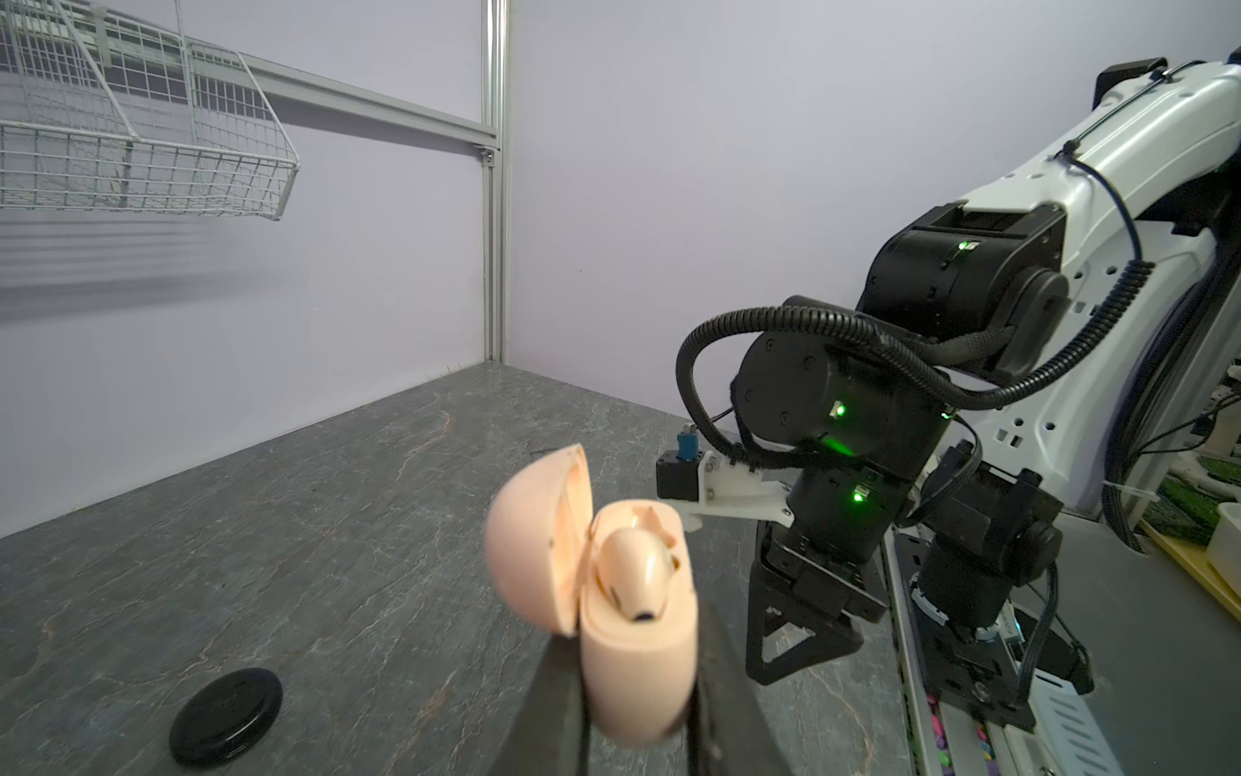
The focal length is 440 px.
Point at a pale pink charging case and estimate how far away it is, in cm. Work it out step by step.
Position in the image: (545, 540)
Endpoints: (553, 632), (684, 537)
Size in the image = √((684 − 553)² + (632 − 537)²) = 162 px
Physical size ≈ 2.7 cm
Distance = focal length × physical size ÷ size in the image = 440 × 2.7 ÷ 162 = 7.3 cm
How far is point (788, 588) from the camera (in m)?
0.26
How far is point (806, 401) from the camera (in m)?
0.20
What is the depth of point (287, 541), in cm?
39.6
